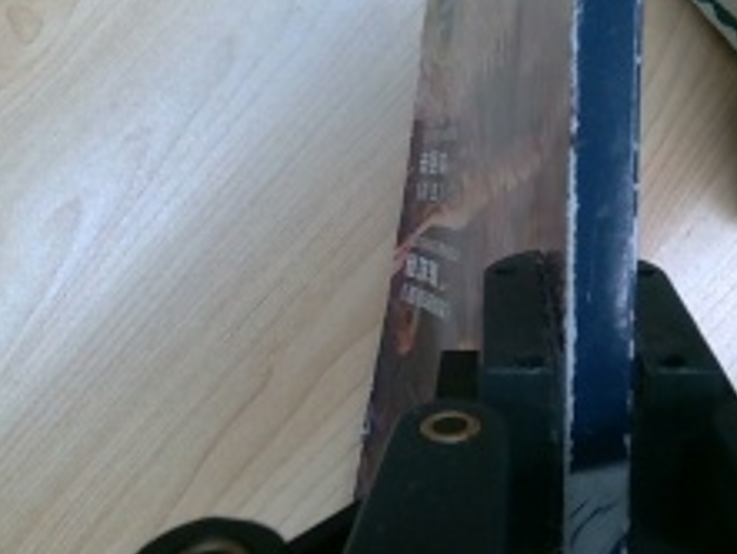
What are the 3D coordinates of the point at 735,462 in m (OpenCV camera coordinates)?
(0.034, 0.017, 0.062)

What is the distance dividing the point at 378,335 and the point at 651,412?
0.211 m

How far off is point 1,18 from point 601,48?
0.921 ft

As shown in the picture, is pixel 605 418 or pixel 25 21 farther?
pixel 25 21

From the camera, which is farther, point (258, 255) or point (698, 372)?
point (258, 255)

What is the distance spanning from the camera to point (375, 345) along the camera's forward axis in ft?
0.925

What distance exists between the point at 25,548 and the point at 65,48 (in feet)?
0.601

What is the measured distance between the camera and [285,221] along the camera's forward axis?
0.934ft

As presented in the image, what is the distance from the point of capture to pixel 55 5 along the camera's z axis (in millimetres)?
290

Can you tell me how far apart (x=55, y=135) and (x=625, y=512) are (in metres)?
0.268

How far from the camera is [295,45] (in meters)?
0.287

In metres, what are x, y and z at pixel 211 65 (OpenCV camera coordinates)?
(-0.058, -0.081, 0.287)

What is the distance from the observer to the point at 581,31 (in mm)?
67

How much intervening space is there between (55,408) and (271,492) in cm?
8.4

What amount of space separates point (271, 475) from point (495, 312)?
21.2cm

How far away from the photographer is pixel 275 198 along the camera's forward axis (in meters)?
0.285

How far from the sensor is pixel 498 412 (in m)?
0.076

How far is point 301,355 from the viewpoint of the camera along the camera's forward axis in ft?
0.929

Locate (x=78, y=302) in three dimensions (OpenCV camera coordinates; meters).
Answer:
(-0.104, 0.009, 0.286)

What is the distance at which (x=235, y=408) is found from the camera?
283mm

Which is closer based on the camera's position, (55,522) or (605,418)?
(605,418)
